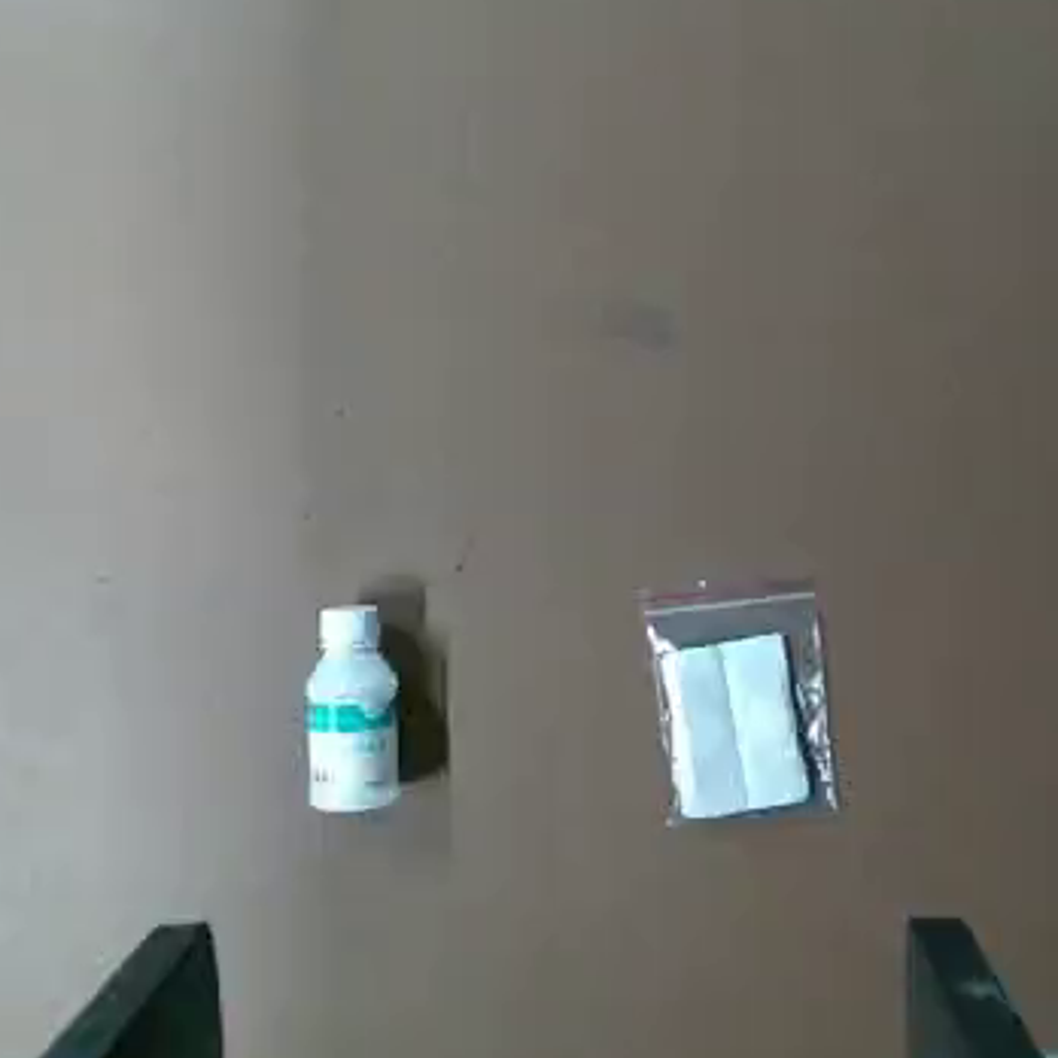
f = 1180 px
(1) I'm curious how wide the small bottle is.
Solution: It's about 4.3 centimetres across.
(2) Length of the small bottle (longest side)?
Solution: Roughly 10.0 centimetres.
